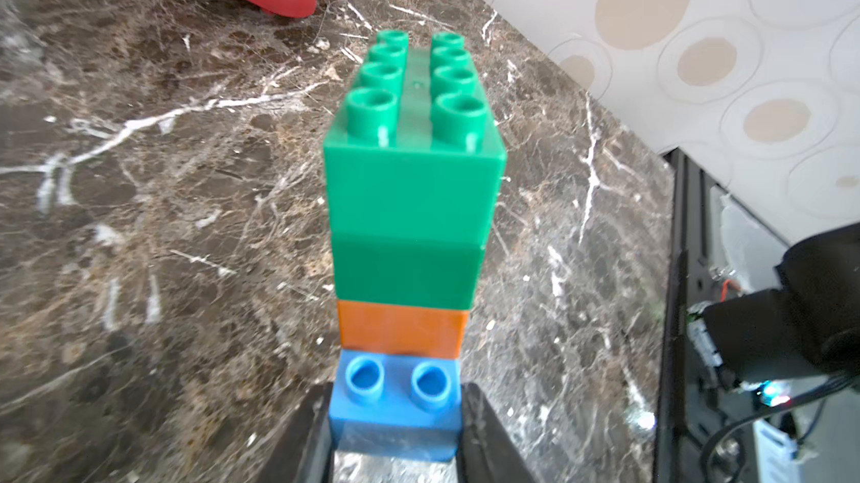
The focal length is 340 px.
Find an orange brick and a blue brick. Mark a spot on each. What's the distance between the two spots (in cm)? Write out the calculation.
Orange brick: pixel (377, 328), depth ≈ 8.4 cm
Blue brick: pixel (388, 417), depth ≈ 7.9 cm
Offset in the image plane ≈ 1.8 cm
Depth offset = 8.4 - 7.9 = 0.5 cm
Distance = √(offset in the image plane² + depth offset²) = √(1.8² + 0.5²) = 1.9 cm
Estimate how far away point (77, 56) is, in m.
0.22
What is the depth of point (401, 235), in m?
0.07
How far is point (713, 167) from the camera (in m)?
0.51
